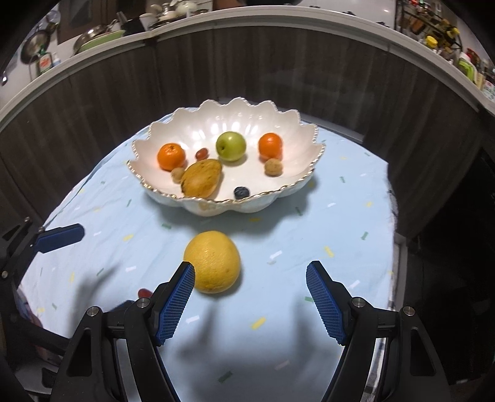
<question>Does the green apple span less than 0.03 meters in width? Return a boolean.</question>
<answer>false</answer>
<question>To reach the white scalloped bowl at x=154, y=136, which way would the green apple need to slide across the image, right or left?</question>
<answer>left</answer>
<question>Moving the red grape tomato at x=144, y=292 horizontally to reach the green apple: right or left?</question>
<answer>right</answer>
